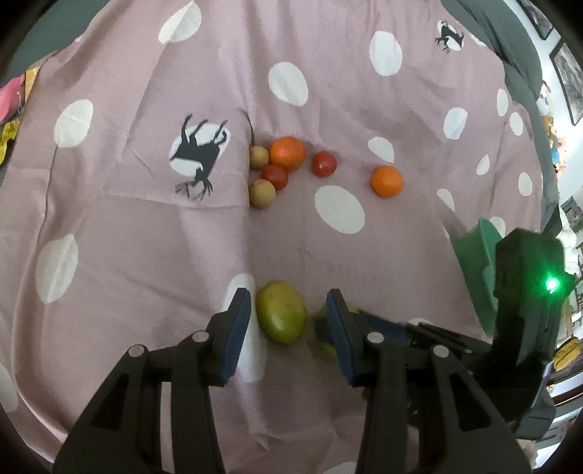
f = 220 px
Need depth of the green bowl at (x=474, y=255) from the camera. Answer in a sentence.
It's about 9 inches away.
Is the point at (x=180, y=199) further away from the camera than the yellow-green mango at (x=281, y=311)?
Yes.
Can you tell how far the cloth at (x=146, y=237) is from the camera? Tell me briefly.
Depth: 6 inches.
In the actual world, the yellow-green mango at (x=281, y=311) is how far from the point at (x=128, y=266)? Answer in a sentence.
The distance is about 5 inches.
